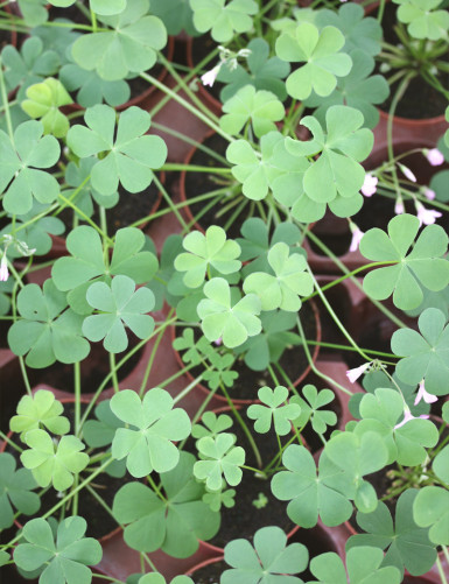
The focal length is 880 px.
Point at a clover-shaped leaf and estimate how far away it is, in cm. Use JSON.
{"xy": [167, 513], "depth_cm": 50.6}
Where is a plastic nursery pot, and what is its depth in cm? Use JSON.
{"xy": [264, 374], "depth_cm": 59.1}
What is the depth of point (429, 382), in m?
0.468
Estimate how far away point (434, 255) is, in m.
0.471
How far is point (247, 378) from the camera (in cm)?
58.9
